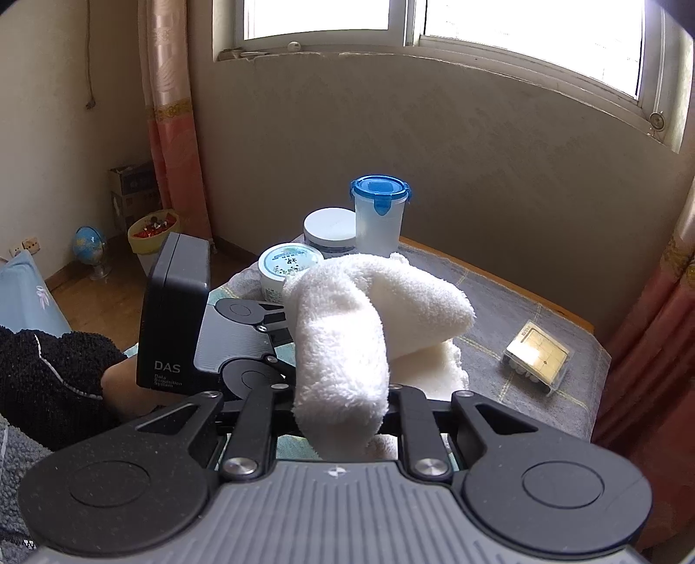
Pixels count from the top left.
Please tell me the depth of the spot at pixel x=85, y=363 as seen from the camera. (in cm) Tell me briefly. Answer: Depth: 19.1cm.
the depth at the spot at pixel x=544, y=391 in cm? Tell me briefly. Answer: 35.8cm or so.
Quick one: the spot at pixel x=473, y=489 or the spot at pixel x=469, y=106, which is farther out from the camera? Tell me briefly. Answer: The spot at pixel x=469, y=106.
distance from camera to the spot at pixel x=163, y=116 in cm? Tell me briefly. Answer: Somewhere near 101.6cm.
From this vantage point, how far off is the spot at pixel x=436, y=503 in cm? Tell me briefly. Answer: About 4.7cm from the camera.
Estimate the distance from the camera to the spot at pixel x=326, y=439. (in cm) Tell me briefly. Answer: Maybe 8.5cm.
